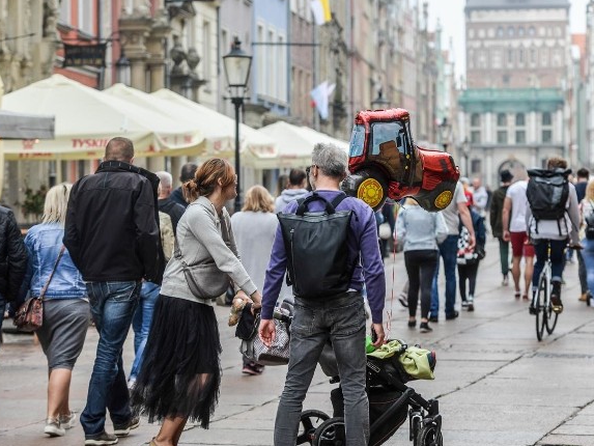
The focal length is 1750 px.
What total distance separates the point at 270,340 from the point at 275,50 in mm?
45669

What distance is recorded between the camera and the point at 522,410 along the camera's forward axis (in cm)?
1166

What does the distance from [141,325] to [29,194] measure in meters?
12.4

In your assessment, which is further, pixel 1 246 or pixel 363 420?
pixel 1 246

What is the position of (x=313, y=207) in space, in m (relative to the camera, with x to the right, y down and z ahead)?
(0.08, -0.08, 8.80)

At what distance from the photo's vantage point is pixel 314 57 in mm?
62150

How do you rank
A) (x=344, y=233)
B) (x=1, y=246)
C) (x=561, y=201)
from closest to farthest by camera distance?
(x=344, y=233)
(x=1, y=246)
(x=561, y=201)

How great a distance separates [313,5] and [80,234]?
42.9 meters

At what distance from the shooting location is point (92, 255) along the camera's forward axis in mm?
10444

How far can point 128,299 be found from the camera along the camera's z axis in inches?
413

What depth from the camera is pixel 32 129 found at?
1610cm

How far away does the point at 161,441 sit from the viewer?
9.36m

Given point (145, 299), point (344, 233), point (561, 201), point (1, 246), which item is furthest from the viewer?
point (561, 201)

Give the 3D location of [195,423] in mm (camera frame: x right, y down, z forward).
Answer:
(-654, 1292, 11303)

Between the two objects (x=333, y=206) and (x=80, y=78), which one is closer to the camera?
(x=333, y=206)

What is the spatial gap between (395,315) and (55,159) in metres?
4.40

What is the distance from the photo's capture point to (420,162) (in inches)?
393

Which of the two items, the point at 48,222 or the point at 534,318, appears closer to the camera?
the point at 48,222

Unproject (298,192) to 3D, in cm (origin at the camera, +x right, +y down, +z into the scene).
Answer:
(1, -30, 1746)

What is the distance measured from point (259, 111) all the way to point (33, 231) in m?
37.7

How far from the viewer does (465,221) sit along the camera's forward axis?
63.8ft

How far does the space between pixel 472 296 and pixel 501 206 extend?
583cm

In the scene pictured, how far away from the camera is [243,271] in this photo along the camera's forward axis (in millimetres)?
9284
